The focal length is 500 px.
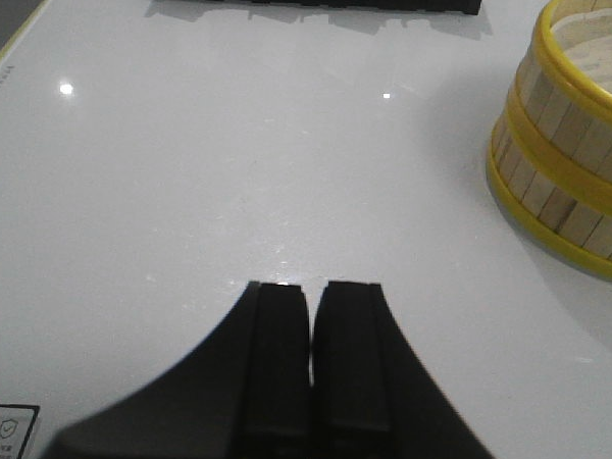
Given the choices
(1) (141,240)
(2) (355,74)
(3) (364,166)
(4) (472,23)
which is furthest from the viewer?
(4) (472,23)

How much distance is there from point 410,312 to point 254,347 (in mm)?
273

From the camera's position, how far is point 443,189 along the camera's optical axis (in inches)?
16.57

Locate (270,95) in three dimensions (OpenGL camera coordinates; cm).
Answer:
(-3.5, 13.5, -49.9)

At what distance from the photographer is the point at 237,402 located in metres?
0.073

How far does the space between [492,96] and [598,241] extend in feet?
0.691

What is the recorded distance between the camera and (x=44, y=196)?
1.337 feet

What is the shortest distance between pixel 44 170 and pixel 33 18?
27.8 centimetres

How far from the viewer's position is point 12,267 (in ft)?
1.194

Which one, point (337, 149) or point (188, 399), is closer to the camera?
point (188, 399)

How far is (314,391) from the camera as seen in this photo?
89mm

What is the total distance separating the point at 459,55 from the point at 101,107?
0.383 m

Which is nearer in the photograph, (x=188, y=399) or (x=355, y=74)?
(x=188, y=399)

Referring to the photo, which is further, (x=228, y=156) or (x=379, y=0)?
(x=379, y=0)

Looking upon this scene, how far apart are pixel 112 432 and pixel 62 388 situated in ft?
0.922

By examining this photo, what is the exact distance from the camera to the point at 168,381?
0.076 metres

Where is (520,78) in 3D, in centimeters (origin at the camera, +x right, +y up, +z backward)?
(16.5, 11.6, -37.9)

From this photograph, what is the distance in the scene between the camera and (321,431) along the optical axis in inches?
3.00

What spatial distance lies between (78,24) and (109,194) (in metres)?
0.285

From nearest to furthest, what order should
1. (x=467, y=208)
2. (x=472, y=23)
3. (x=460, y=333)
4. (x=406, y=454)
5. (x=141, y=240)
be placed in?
(x=406, y=454)
(x=460, y=333)
(x=141, y=240)
(x=467, y=208)
(x=472, y=23)

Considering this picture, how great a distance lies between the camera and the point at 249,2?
0.616 metres

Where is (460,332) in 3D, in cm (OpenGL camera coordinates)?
(10.3, -6.8, -33.8)

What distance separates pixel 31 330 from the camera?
0.333 m
